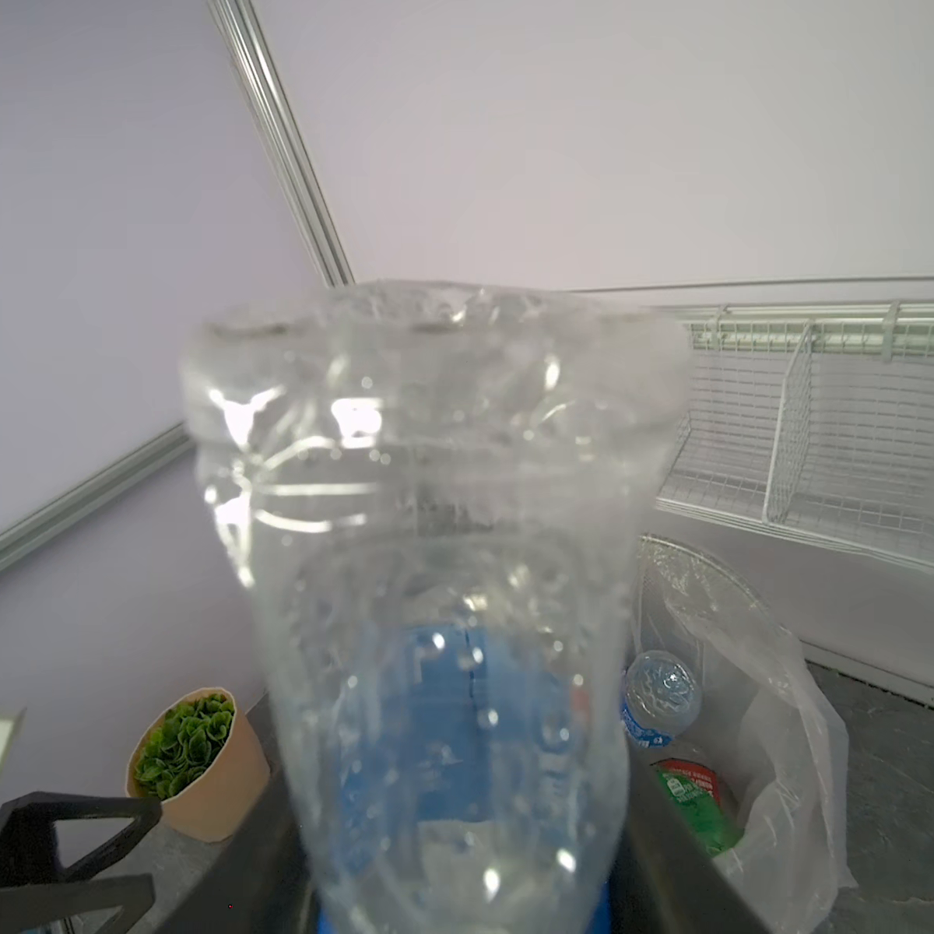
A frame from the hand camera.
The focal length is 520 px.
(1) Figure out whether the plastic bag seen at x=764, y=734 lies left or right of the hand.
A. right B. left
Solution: A.
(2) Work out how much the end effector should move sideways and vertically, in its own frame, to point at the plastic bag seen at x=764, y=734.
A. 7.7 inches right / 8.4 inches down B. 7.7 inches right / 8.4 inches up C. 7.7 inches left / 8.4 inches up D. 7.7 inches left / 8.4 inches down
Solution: A.
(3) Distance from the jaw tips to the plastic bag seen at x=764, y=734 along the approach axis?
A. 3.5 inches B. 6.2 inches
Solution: B.
